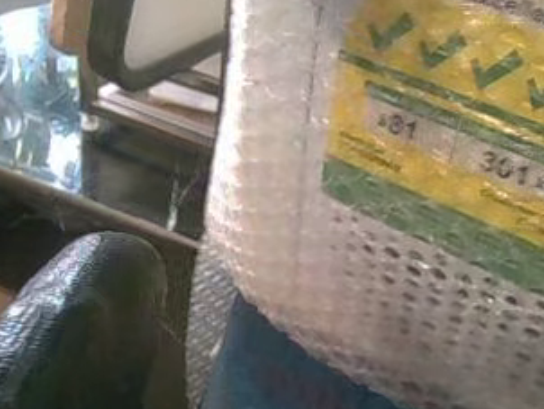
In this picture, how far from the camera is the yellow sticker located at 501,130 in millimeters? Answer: 170 mm.
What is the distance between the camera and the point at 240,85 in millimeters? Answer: 218 mm.
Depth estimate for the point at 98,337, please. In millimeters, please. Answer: 77 mm.
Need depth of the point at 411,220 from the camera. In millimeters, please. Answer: 200 mm.
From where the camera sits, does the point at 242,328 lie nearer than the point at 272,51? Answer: No.
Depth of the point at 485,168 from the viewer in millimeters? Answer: 177 mm.
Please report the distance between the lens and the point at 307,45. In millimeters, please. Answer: 193 mm.
